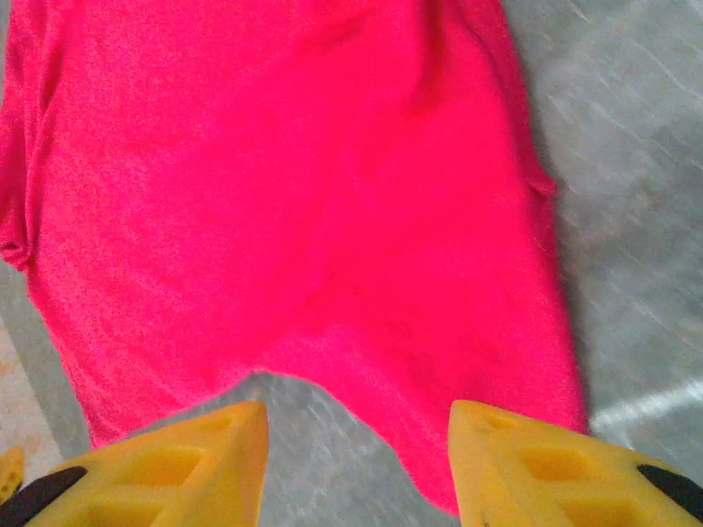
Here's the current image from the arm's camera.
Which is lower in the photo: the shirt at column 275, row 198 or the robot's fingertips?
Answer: the robot's fingertips
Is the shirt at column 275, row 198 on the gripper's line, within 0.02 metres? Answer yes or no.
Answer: no
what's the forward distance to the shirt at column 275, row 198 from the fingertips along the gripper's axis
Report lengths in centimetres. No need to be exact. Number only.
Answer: 18
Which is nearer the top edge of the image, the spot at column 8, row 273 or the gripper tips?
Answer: the spot at column 8, row 273
